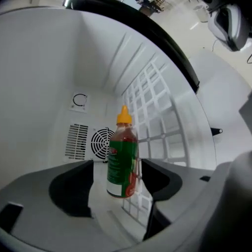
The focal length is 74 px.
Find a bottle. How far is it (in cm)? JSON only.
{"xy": [122, 157], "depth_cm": 10.0}
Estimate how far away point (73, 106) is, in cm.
18.0
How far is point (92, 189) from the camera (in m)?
0.125
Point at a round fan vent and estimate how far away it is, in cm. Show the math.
Position in the image: (100, 142)
Opposite edges: (97, 156), (104, 128)
Size in the image = √((104 - 97)² + (156 - 128)²) = 29 px
Real size ≈ 7.2 cm
Distance = focal length · real size / size in the image = 74 · 7.2 / 29 = 18.4 cm
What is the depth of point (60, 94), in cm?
15.2
